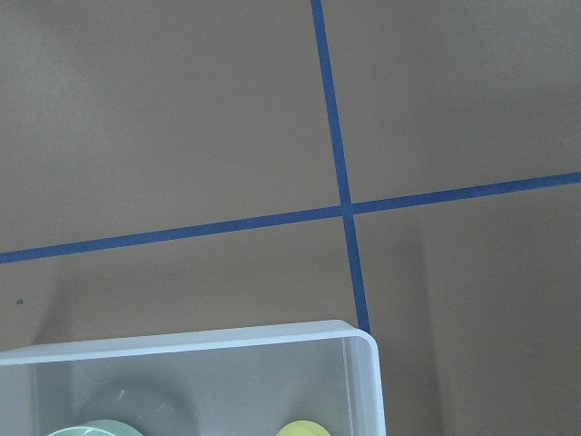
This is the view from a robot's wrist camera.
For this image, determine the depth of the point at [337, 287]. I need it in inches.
15.5 in, roughly.
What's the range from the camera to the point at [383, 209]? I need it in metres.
0.397 m, roughly.
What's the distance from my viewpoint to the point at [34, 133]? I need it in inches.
About 16.4 in from the camera.
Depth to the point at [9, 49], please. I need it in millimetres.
About 425 mm from the camera.
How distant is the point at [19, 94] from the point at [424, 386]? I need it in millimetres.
roughly 483 mm
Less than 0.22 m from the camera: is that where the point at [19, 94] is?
No.
